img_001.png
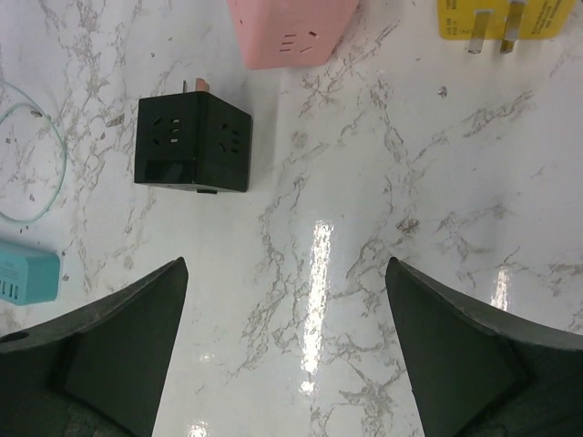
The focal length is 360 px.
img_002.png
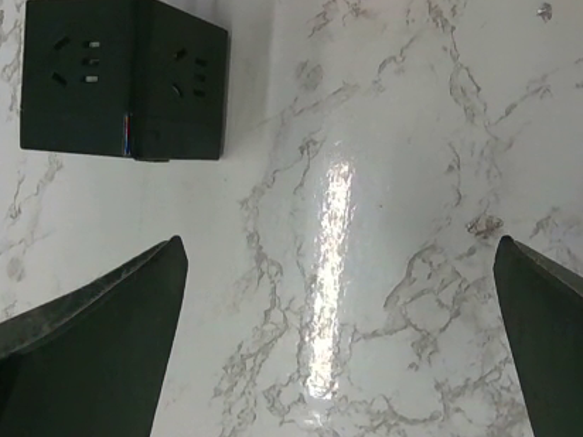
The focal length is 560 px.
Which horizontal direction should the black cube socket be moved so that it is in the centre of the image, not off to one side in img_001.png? Right.
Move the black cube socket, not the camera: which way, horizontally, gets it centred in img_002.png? Right.
